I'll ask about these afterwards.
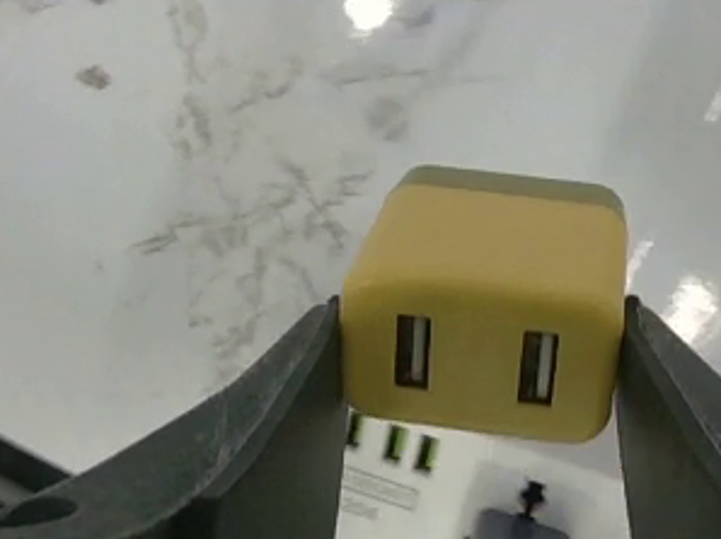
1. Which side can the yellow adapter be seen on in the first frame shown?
right
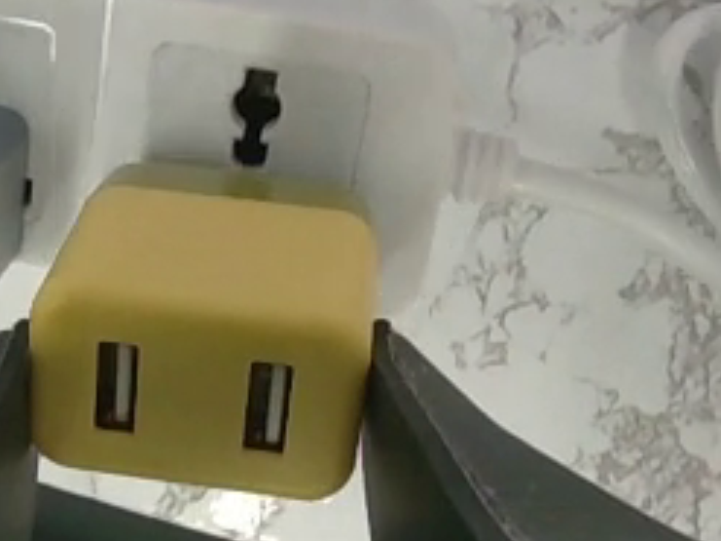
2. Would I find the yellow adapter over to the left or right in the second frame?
left
